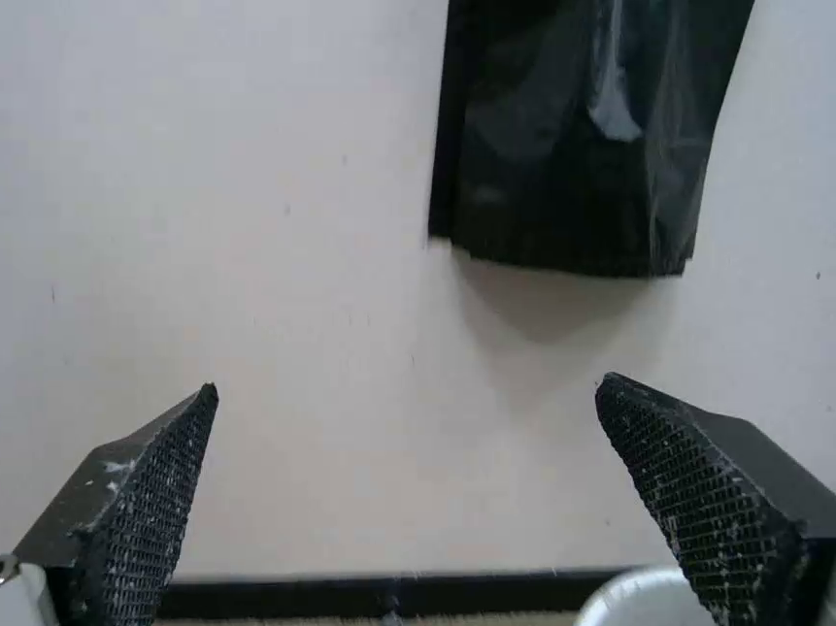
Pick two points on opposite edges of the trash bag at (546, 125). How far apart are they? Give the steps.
Actual size ≈ 27.7 cm
Endpoints: (439, 115), (711, 141)
Apparent size = √((711 - 439)² + (141 - 115)²) = 273 px
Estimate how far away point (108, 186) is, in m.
0.49
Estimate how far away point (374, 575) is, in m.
0.65
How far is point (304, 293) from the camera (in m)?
0.54
